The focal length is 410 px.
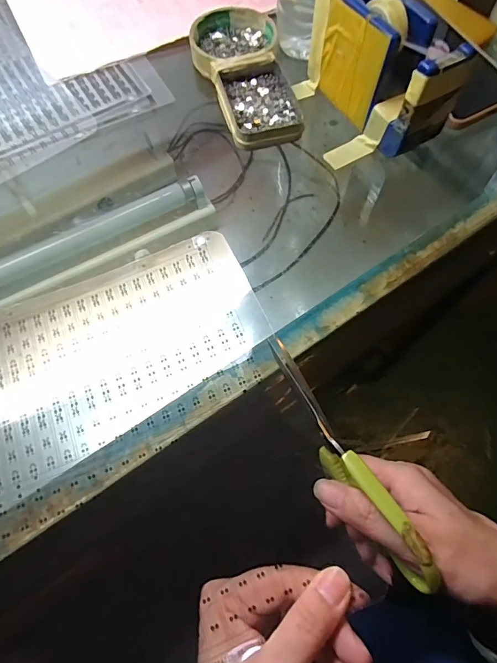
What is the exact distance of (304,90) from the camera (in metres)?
0.387

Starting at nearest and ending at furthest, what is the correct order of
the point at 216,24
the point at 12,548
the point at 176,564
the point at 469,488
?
the point at 12,548, the point at 216,24, the point at 176,564, the point at 469,488

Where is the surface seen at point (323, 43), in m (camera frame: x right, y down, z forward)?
(0.063, -0.245, 0.345)

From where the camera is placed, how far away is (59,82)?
1.270 feet

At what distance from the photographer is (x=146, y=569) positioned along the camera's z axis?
0.515 meters

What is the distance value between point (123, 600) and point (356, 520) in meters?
0.407

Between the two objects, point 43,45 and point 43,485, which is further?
point 43,45

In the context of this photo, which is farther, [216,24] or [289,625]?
[216,24]

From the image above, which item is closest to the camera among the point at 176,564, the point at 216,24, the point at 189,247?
the point at 189,247

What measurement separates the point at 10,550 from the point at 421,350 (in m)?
1.107

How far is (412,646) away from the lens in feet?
0.848

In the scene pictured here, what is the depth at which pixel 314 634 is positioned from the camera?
19.4 centimetres

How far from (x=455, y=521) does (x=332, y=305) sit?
152 mm

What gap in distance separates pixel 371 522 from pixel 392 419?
0.871 meters

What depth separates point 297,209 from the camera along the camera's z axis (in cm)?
53.9

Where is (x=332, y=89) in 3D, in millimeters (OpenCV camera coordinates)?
(75, -216, 362)

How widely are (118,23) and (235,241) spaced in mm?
257

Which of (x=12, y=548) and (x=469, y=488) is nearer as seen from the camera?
(x=12, y=548)

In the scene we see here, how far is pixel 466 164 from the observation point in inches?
22.05

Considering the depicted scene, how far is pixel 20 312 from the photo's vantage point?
0.286m

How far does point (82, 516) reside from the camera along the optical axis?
0.485 meters

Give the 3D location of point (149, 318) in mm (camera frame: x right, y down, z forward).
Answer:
(-69, -9, 281)

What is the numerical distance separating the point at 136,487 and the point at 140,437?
1.032 ft
